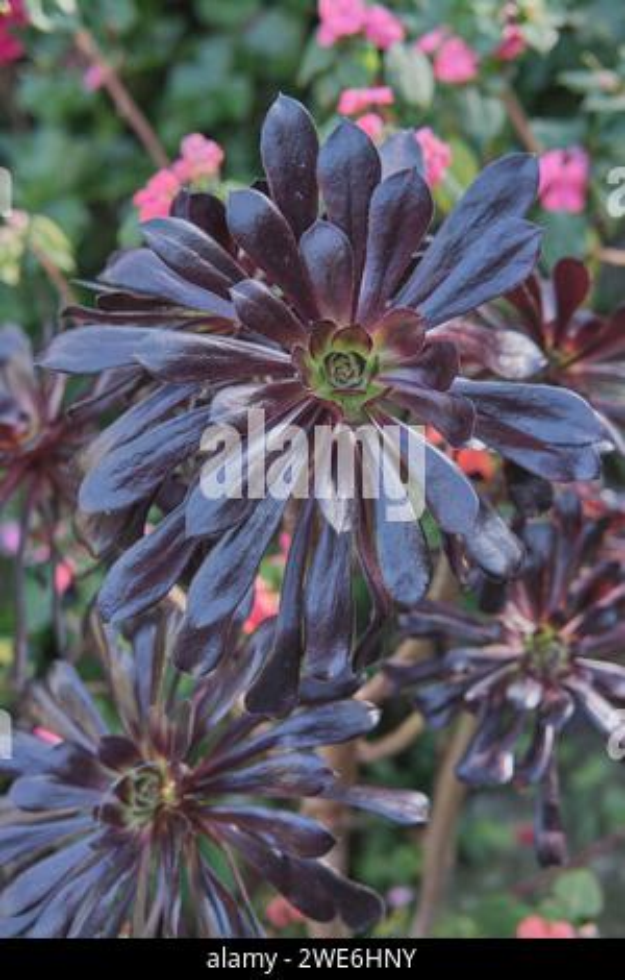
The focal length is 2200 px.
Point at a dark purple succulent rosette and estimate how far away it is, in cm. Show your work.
Location: (317, 368)
Endpoints: (196, 668), (413, 138)
Span in pixels = √((413 − 196)² + (668 − 138)²) = 573 px
Actual span ≈ 18.1 cm
Distance = focal length × actual span / span in pixels = 2200 × 18.1 / 573 = 69.5 cm
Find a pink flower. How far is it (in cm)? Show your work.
Location: (563, 180)
Endpoints: (561, 209), (571, 147)
Span in pixels = √((571 − 561)² + (209 − 147)²) = 63 px
Actual span ≈ 2.8 cm
Distance = focal length × actual span / span in pixels = 2200 × 2.8 / 63 = 97.8 cm
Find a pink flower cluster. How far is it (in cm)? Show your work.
Location: (180, 176)
Endpoints: (140, 211), (215, 142)
Span in pixels = √((215 − 140)² + (211 − 142)²) = 102 px
Actual span ≈ 3.9 cm
Distance = focal length × actual span / span in pixels = 2200 × 3.9 / 102 = 84.1 cm
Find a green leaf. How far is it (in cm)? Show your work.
Location: (409, 74)
Endpoints: (394, 44), (426, 107)
Span in pixels = √((426 − 394)² + (107 − 44)²) = 71 px
Actual span ≈ 3.0 cm
Distance = focal length × actual span / span in pixels = 2200 × 3.0 / 71 = 93.0 cm
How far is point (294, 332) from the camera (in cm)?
70.1
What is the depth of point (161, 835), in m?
0.765
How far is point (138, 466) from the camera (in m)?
0.694
